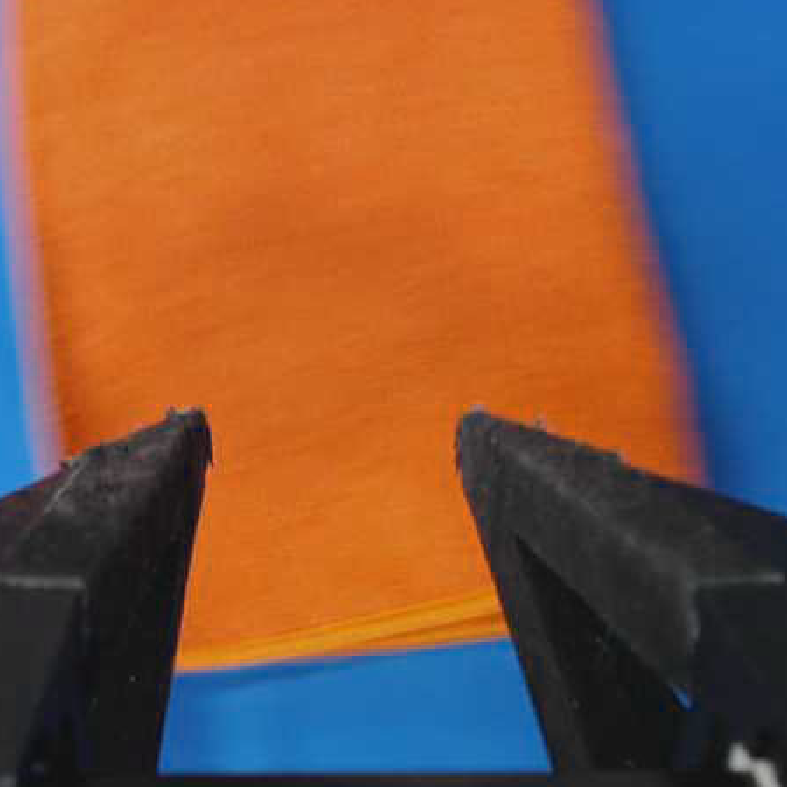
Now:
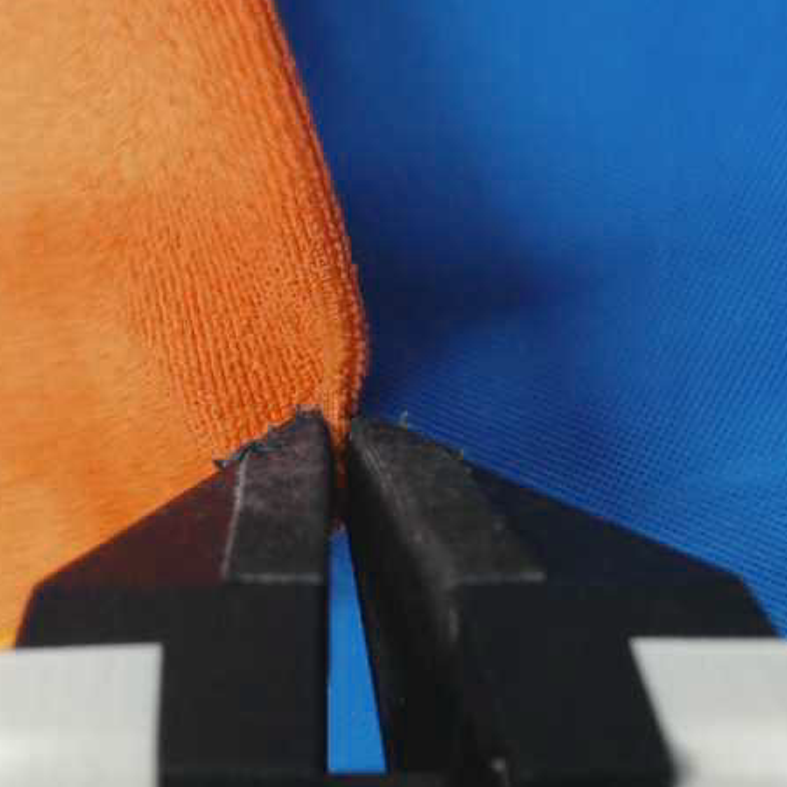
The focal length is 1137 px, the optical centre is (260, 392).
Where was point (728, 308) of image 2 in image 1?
out of view
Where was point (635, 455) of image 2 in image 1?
out of view
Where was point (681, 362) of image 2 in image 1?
out of view
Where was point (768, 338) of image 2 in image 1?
out of view
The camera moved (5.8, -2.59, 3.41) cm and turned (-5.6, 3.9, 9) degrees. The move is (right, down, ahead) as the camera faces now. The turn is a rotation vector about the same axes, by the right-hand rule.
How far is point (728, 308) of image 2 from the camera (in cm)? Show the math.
Match in image 1: out of view, so can't triangulate
Depth by eye ≈ 21.1 cm
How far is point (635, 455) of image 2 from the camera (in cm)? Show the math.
Match in image 1: out of view, so can't triangulate
Depth by eye ≈ 20.9 cm
